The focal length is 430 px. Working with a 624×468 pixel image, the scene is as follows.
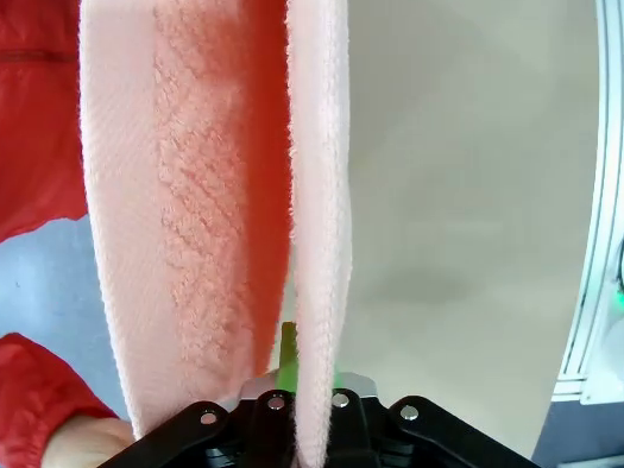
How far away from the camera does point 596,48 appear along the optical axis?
392mm

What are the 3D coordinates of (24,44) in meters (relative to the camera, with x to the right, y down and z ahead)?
(-0.289, -0.190, 0.335)

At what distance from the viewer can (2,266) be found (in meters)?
1.717

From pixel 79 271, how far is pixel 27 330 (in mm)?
570

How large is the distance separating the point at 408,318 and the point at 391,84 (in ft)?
0.911

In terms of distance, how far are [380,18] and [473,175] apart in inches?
7.99

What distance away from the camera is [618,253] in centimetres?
57.9

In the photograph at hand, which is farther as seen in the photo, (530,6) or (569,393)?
(569,393)

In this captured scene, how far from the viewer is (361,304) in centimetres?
51.9

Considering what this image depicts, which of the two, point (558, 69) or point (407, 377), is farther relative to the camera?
point (407, 377)

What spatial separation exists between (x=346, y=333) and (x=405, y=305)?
3.25 inches

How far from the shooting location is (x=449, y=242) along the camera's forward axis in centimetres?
48.2

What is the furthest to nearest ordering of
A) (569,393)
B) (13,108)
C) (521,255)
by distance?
(569,393) > (521,255) > (13,108)

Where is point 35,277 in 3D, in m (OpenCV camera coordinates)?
(-1.268, 0.200, 1.689)

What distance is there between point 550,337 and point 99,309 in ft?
5.560

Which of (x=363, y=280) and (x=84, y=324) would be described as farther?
(x=84, y=324)

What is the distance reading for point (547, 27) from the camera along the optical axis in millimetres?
398

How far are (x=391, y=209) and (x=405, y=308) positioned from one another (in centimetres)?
12.4

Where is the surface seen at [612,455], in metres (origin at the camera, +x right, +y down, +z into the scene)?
(1.459, 1.078, 1.529)

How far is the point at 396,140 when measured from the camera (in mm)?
463

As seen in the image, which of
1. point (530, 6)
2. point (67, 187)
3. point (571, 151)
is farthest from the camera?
point (67, 187)

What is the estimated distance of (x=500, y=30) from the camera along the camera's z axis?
0.410 metres

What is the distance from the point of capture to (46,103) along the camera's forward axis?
398 millimetres
